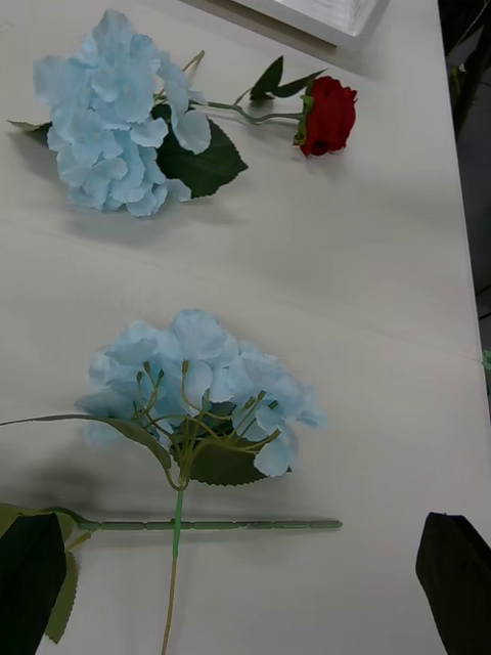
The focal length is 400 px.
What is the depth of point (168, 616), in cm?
27.5
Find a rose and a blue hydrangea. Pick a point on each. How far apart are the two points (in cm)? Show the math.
Rose: pixel (327, 117), depth: about 47.0 cm
Blue hydrangea: pixel (104, 135), depth: about 34.1 cm
Difference across the image: about 23.4 cm
Depth difference = 47.0 - 34.1 = 12.9 cm
Straight-line distance = sqrt(difference across the image^2 + depth difference^2) = sqrt(23.4^2 + 12.9^2) = 26.7 cm
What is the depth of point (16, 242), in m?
0.356
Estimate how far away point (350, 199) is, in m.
0.499
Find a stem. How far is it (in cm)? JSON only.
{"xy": [179, 494], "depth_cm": 28.7}
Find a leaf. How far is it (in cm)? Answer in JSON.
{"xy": [271, 78], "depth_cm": 50.4}
